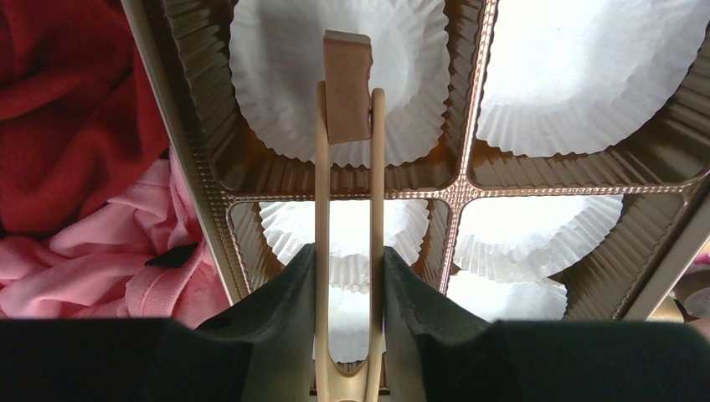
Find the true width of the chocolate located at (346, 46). about 1.4 centimetres
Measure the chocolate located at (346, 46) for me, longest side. about 3.4 centimetres
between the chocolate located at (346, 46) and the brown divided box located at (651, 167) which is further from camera the brown divided box
